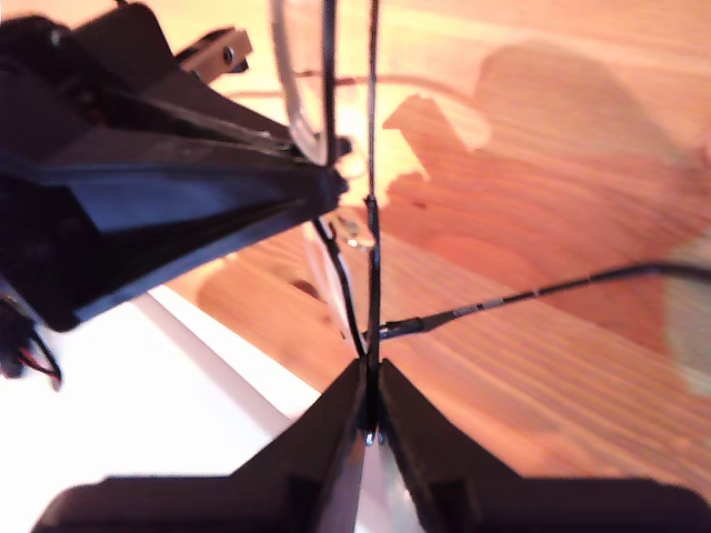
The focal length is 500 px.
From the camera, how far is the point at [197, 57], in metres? I'd say 0.176 metres.
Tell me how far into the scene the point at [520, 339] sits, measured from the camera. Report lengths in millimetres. I'd estimate 195 millimetres.
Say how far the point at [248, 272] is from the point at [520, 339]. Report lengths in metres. Looks like 0.151 metres.
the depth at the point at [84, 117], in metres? Somewhere near 0.115 metres.
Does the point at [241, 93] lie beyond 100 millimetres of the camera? yes
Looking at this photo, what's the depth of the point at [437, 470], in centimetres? 7.9 centimetres from the camera.
